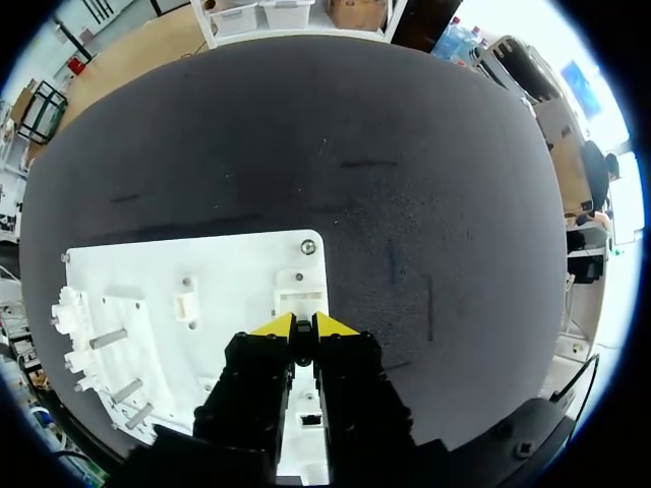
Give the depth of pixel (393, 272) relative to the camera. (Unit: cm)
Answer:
14.8 centimetres or so.
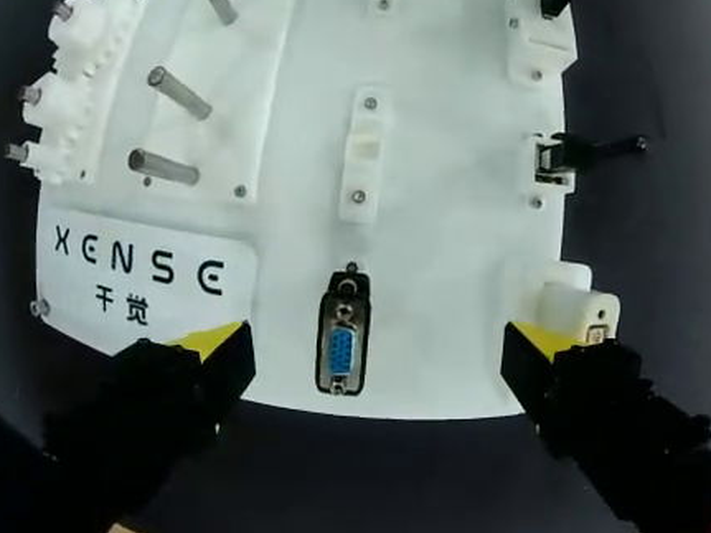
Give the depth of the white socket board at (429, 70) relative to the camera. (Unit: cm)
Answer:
13.6 centimetres or so.
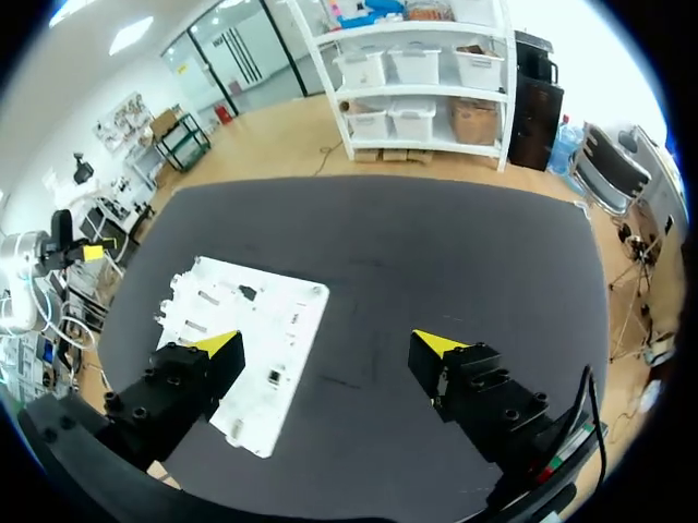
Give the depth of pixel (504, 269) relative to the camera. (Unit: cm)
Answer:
25.3 centimetres or so.
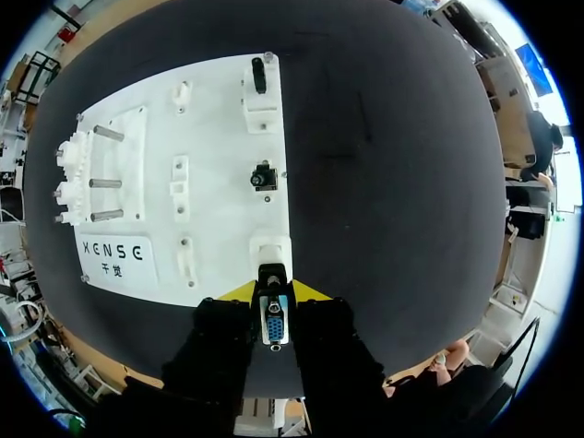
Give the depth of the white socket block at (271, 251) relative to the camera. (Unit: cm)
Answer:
13.3 centimetres or so.
